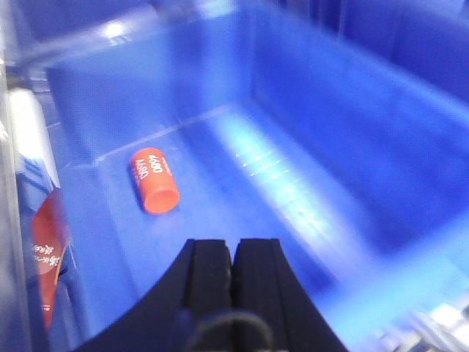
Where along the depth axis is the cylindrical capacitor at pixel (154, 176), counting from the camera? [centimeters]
About 45.8 centimeters

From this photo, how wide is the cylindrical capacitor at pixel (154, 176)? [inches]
About 1.7 inches

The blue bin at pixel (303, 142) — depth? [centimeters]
About 50.8 centimeters

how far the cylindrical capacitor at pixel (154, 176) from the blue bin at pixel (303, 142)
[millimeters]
About 211 millimeters

